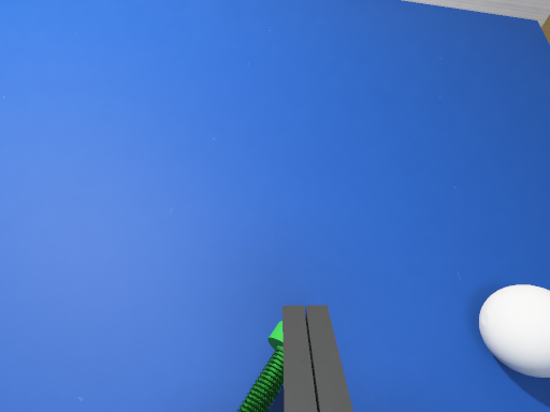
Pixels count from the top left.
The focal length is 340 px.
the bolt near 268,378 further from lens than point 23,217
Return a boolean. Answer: false
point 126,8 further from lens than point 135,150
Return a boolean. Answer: true
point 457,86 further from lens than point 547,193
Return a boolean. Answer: true
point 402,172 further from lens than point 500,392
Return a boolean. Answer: true
